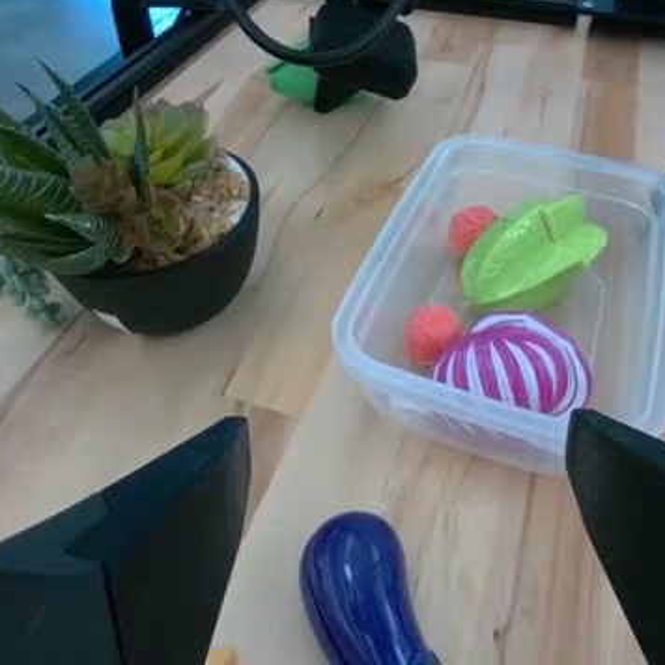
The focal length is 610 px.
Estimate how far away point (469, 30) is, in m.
0.545
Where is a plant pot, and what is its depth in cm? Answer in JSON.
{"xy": [159, 301], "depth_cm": 26.0}
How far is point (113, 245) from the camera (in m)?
0.225
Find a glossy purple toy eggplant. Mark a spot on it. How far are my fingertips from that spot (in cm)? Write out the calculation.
Where the fingertips would meet: pixel (405, 441), depth ≈ 11.0 cm
Glossy purple toy eggplant: pixel (353, 561), depth ≈ 19.0 cm
Ahead = object depth − fingertip depth = 19.0 − 11.0 = 8.0 cm
Right of the fingertips ≈ -0.9 cm
Down from the fingertips ≈ 5.2 cm
Straight-line distance = √(ahead² + right² + down²) = √(8.0² + (-0.9)² + 5.2²) = 9.6 cm
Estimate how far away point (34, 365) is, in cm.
28.5
